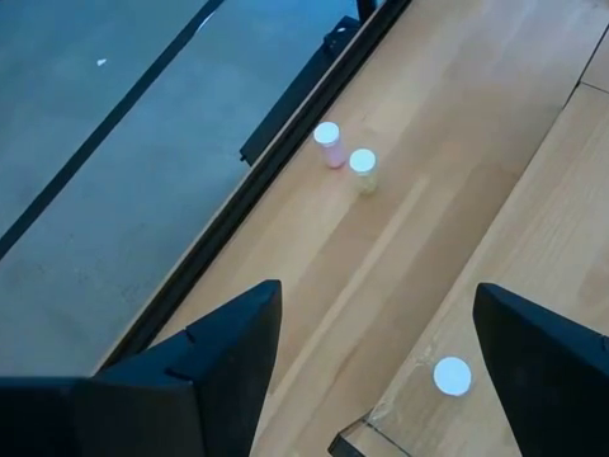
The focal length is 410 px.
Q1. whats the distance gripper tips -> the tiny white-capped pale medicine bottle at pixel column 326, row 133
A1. Roughly 0.353 meters.

